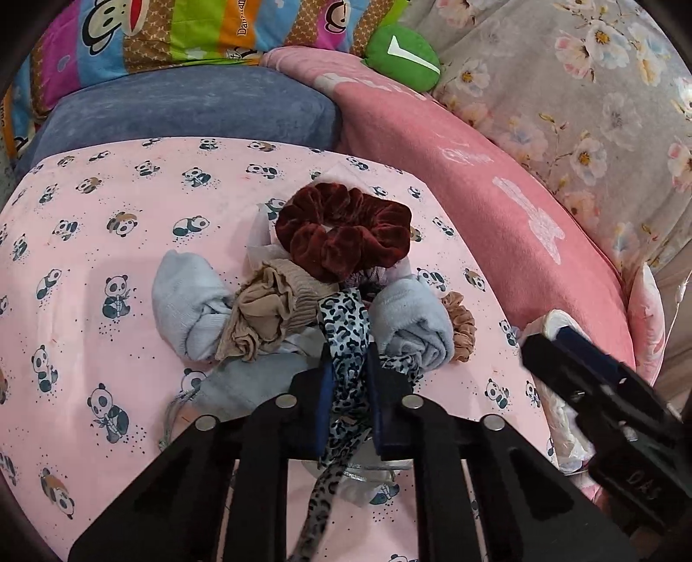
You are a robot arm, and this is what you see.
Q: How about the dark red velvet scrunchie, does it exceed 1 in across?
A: yes
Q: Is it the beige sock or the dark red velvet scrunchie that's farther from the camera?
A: the dark red velvet scrunchie
